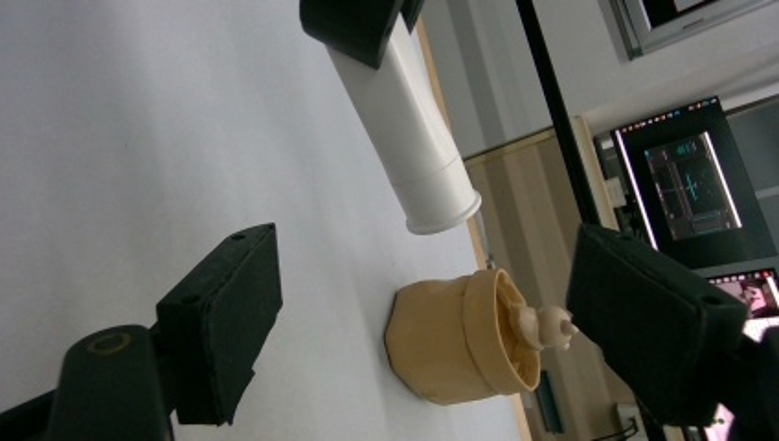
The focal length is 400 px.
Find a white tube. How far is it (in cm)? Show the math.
Position in the image: (390, 94)
Endpoints: (380, 68), (449, 227)
Span in the image = √((449 - 380)² + (227 - 68)²) = 173 px
True span ≈ 5.1 cm
Distance = focal length × true span / span in the image = 400 × 5.1 / 173 = 11.8 cm
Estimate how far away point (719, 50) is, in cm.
115.7
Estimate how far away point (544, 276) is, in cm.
134.3
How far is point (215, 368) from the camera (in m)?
0.065
